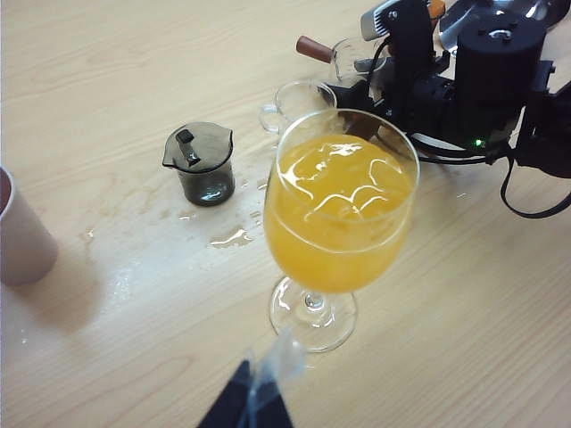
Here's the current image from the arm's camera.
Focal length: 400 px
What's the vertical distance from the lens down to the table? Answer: approximately 33.9 centimetres
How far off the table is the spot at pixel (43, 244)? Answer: approximately 2.8 centimetres
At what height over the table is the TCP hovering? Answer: approximately 23.8 centimetres
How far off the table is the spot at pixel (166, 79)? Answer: approximately 0.0 centimetres
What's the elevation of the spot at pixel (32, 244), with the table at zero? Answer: approximately 4.2 centimetres
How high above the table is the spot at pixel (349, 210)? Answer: approximately 19.1 centimetres
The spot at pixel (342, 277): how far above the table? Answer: approximately 15.8 centimetres
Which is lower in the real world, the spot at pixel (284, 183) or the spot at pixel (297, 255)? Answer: the spot at pixel (297, 255)
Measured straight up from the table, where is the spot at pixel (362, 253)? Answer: approximately 17.8 centimetres
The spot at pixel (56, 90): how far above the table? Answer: approximately 0.0 centimetres
